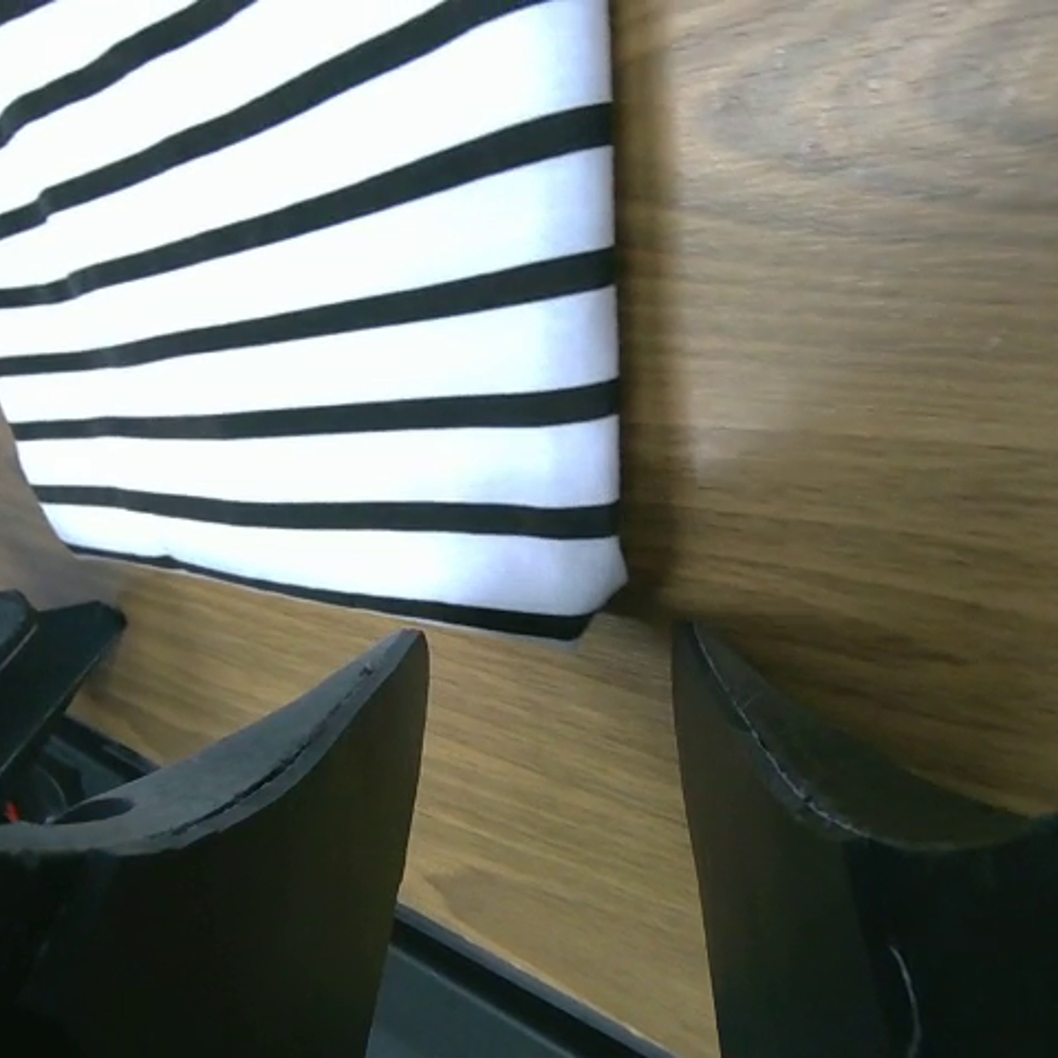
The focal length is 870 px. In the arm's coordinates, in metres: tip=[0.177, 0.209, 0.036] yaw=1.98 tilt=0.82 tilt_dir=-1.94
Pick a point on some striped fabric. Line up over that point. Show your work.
Striped fabric: at (289, 254)
Where the gripper would land: (554, 644)
Error right in the image ≈ -0.062 m
Error up in the image ≈ 0.064 m
Image right, in the arm's axes = (cos(yaw), sin(yaw)) = (cos(1.98), sin(1.98)) = (-0.398, 0.917)
Image up, in the arm's axes = (-sin(yaw), cos(yaw)) = (-0.917, -0.398)
Move = error right * image right + error up * image up = -0.062 * (-0.398, 0.917) + 0.064 * (-0.917, -0.398) = (-0.034, -0.082) m
New position = tip + move = (0.177, 0.209) + (-0.034, -0.082) = (0.143, 0.127) m
Distance to move = sqrt((-0.034)^2 + (-0.082)^2) = 0.089 m
Already lined up (within 0.02 m)? 0.089 >= 0.02, so no
